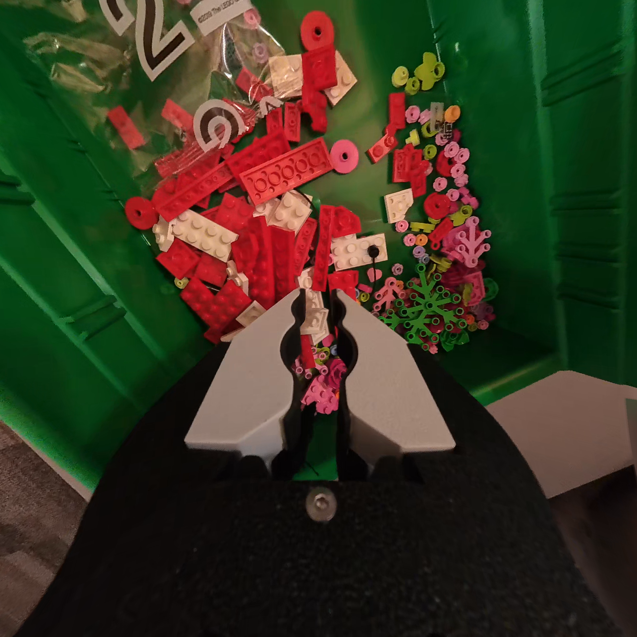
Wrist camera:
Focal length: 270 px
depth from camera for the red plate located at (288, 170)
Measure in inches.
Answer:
5.5 inches from the camera.
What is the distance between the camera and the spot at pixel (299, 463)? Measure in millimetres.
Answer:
165 millimetres or so.
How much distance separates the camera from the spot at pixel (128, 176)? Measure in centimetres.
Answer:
Around 13.5 centimetres.
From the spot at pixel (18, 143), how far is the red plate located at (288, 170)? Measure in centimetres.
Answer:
It comes to 10.3 centimetres.
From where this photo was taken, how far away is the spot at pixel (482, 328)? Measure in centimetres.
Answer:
Roughly 19.7 centimetres from the viewpoint.
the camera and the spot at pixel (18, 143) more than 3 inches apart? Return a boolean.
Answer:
true
